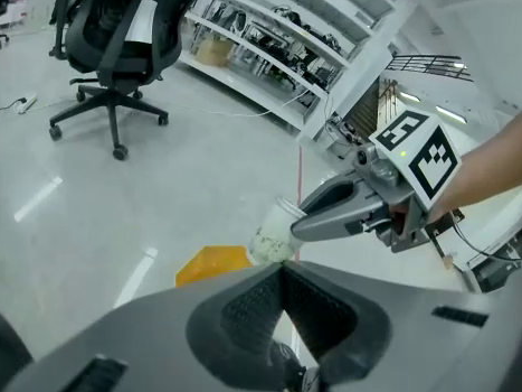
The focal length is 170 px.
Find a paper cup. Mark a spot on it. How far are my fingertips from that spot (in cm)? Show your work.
Where the fingertips would meet: at (292, 254), depth ≈ 11.0 cm
Paper cup: at (274, 242), depth ≈ 20.7 cm
Ahead = object depth - fingertip depth = 20.7 - 11.0 = 9.7 cm
Right of the fingertips ≈ -1.7 cm
Down from the fingertips ≈ 3.0 cm
Total distance = sqrt(ahead^2 + right^2 + down^2) = sqrt(9.7^2 + (-1.7)^2 + 3.0^2) = 10.3 cm
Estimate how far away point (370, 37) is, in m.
1.348
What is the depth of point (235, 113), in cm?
160.3
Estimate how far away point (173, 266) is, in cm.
49.7
